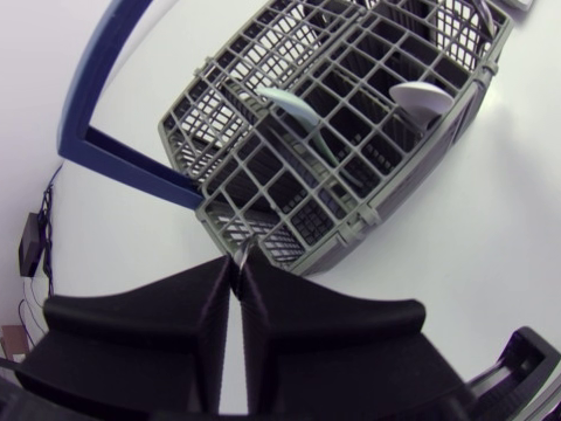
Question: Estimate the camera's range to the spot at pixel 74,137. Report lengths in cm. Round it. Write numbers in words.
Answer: seven centimetres

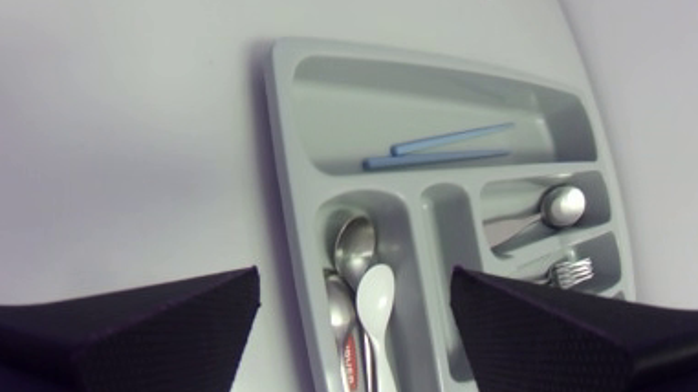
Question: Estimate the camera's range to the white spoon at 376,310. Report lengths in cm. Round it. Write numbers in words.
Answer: twenty-three centimetres

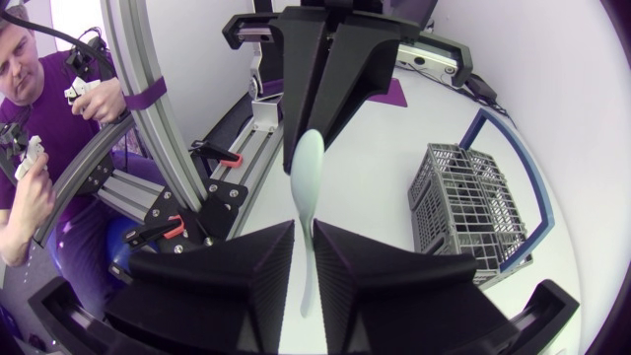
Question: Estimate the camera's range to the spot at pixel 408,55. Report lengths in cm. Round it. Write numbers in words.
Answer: eleven centimetres

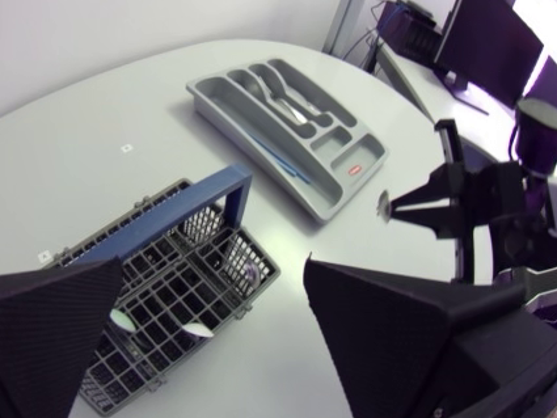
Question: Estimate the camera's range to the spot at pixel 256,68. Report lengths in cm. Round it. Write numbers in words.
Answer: sixty-two centimetres

